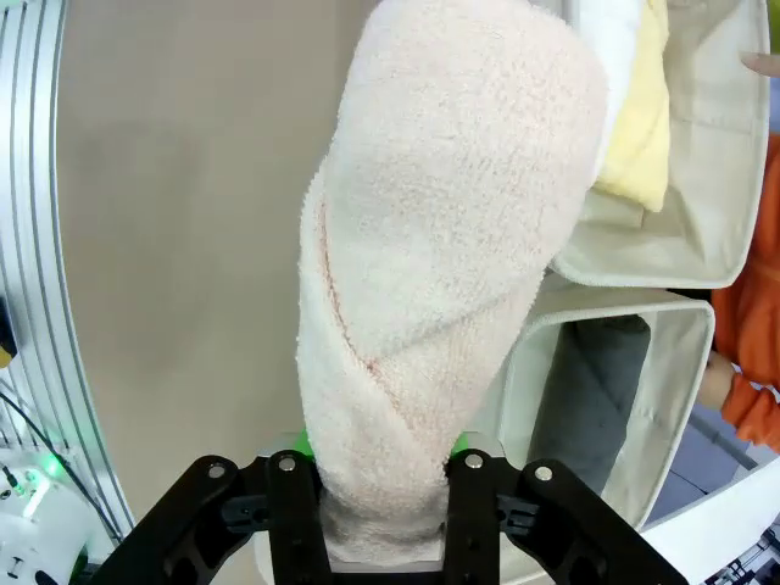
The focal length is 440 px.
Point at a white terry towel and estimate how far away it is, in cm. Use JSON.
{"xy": [445, 195], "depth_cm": 9.3}
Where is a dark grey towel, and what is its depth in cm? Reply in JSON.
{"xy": [591, 384], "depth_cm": 36.6}
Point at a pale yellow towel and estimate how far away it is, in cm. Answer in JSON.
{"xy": [635, 171], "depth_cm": 30.9}
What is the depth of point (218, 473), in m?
0.103
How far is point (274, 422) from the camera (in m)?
0.377
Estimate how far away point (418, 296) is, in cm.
9.7
